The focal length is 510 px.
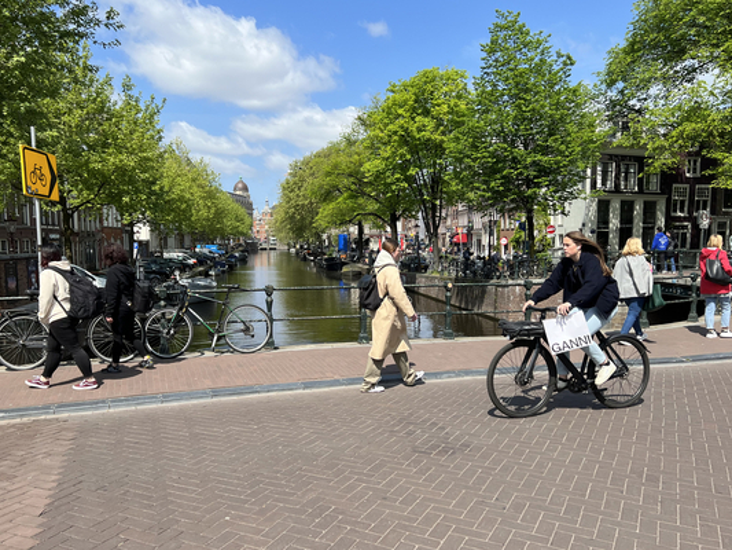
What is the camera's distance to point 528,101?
20.0 meters

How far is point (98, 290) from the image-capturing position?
21.0 ft

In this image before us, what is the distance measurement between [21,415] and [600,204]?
131 ft

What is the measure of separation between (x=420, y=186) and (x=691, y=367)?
75.8 feet

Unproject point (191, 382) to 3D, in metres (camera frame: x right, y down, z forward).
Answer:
(-2.21, 1.37, 6.48)

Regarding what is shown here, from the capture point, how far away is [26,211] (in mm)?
33553

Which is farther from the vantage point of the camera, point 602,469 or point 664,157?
point 664,157

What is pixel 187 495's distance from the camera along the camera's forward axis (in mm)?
3584

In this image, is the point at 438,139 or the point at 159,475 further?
the point at 438,139

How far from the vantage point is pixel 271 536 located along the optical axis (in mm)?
3049

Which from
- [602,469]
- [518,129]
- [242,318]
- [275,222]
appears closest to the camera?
[602,469]

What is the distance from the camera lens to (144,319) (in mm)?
7430

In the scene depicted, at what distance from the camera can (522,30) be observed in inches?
806

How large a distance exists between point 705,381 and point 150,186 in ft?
74.4

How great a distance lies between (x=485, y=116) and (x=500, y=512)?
19.7 meters

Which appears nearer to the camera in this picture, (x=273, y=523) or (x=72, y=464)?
(x=273, y=523)

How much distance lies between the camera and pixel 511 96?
2079 cm

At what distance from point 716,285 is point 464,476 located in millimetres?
7808

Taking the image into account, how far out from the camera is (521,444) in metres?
4.40

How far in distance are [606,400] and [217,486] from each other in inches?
155

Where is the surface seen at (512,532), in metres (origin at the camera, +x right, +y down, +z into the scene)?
(0.87, 1.53, 3.06)

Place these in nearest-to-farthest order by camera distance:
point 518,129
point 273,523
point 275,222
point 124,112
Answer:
point 273,523, point 518,129, point 124,112, point 275,222

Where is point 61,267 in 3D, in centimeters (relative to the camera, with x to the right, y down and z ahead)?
(-362, -9, 605)
